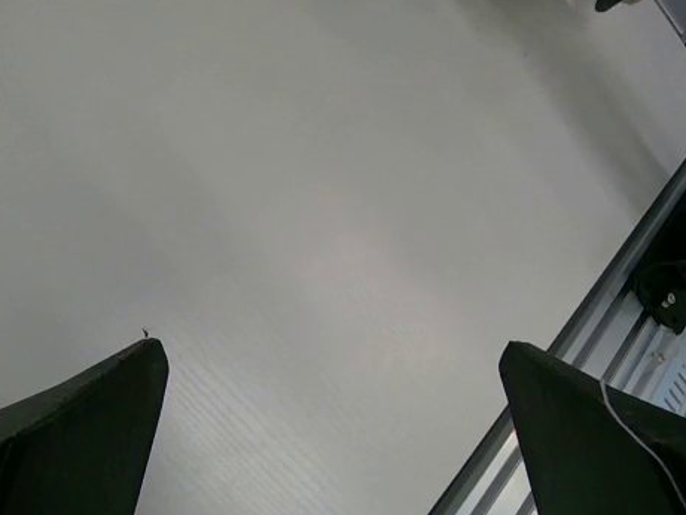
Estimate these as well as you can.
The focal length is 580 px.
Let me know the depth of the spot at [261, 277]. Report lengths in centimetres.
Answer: about 35.9 centimetres
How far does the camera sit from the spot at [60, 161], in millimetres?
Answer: about 325 millimetres
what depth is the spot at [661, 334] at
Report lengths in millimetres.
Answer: about 513 millimetres
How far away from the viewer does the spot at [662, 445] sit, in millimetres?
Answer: about 80 millimetres
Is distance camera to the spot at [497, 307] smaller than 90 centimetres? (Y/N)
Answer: Y
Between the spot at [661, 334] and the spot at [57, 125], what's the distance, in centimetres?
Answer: about 50.4 centimetres
